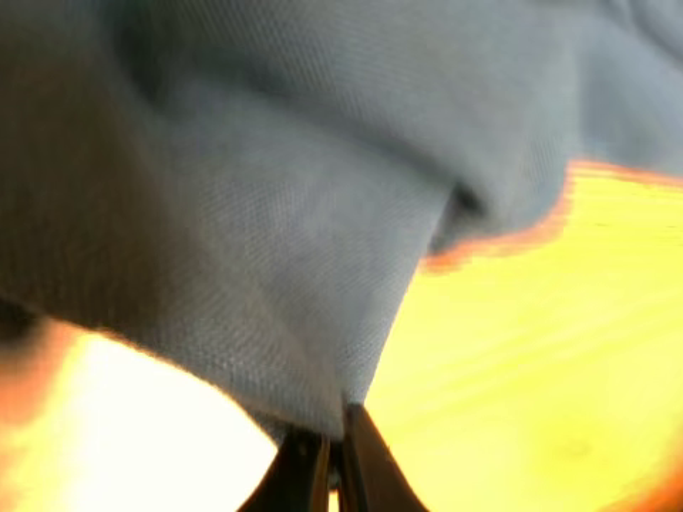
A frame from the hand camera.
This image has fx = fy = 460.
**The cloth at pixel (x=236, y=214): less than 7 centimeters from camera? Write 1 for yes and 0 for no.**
0

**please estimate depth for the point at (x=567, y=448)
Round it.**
28 centimeters

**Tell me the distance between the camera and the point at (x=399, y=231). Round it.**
17 centimeters

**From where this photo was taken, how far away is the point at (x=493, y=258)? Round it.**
19 centimeters

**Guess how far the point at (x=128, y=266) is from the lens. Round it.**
12 centimeters

